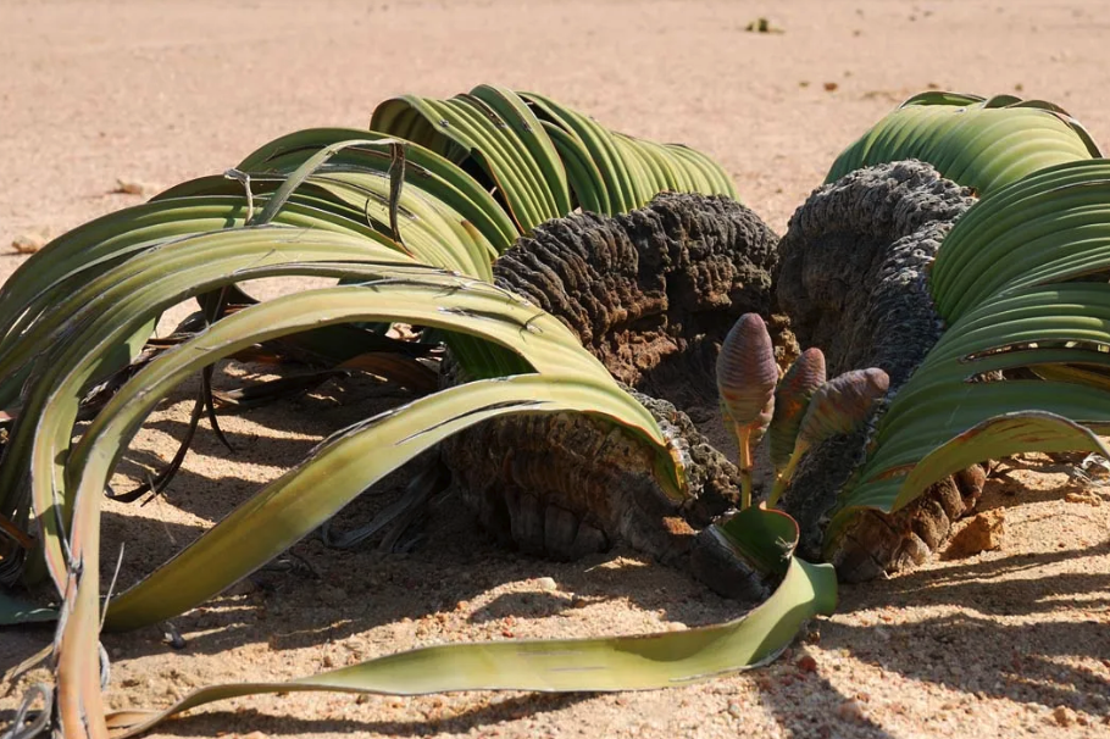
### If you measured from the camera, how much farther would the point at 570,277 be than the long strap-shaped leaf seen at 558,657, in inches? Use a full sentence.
The offset in depth of the point at 570,277 relative to the long strap-shaped leaf seen at 558,657 is 12.3 inches.

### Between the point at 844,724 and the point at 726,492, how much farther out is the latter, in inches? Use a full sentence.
Along the optical axis, the point at 726,492 lies beyond the point at 844,724 by 7.1 inches.

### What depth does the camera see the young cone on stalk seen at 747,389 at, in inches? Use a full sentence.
From the lens, the young cone on stalk seen at 747,389 is about 47.7 inches away.

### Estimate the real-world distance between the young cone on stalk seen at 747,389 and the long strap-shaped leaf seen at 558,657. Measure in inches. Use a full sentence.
The 3D distance between the young cone on stalk seen at 747,389 and the long strap-shaped leaf seen at 558,657 comes to 7.5 inches.

